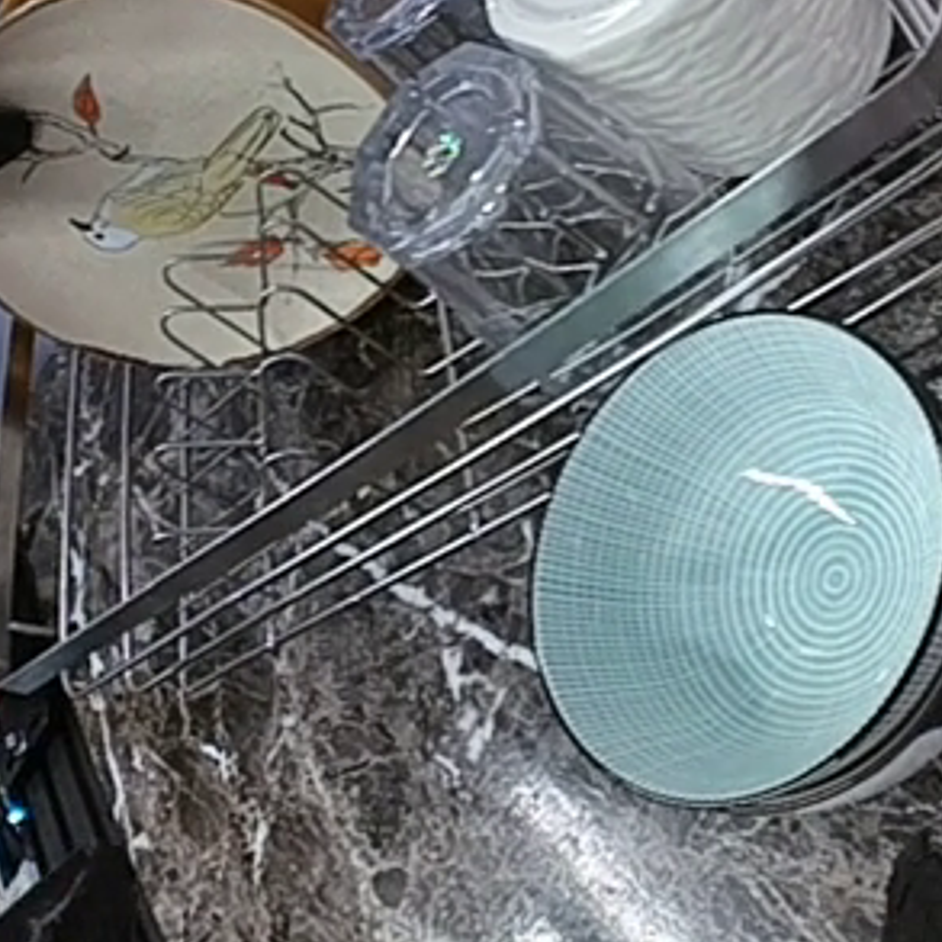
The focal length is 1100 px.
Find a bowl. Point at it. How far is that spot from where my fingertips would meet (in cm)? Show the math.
Where the fingertips would meet: pixel (510, 918), depth ≈ 9.4 cm
Bowl: pixel (763, 554), depth ≈ 27.5 cm
Forward = object depth − fingertip depth = 27.5 − 9.4 = 18.1 cm
Right of the fingertips ≈ 6.6 cm
Down from the fingertips ≈ -0.2 cm
Total distance = √(forward² + right² + down²) = √(18.1² + 6.6² + (-0.2)²) = 19.3 cm
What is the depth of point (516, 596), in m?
0.370
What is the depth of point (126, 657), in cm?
51.6
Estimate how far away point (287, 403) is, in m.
0.502
